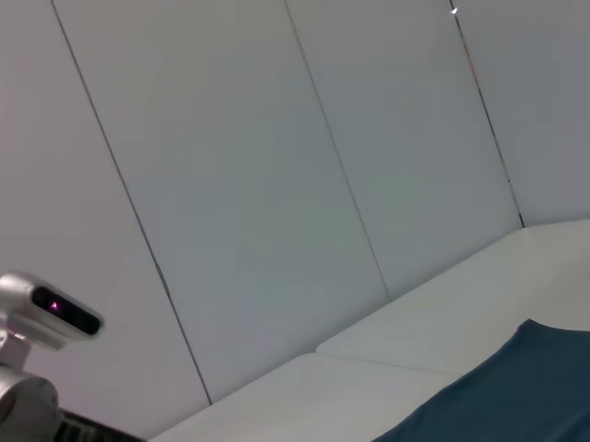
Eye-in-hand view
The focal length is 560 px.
Query: How much more distant from the viewpoint is pixel (473, 29) than the shirt at (516, 387)? Tell me briefly.
Result: My estimate is 23.6 inches.
Query: How far is pixel (515, 52) from me, looking through this camera? Tell me briefly.
Result: 43.4 inches, roughly.
Query: Is pixel (529, 199) nearer the camera than pixel (33, 225), or is it the reverse? Tell me briefly.
Result: Closer: pixel (33, 225)
Query: What's the z-distance of pixel (459, 202) from the camera? Tell me briefly.
Result: 45.8 inches from the camera.
Query: Looking at this photo, what's the depth of pixel (255, 289)? Tell me briefly.
Result: 36.4 inches from the camera.
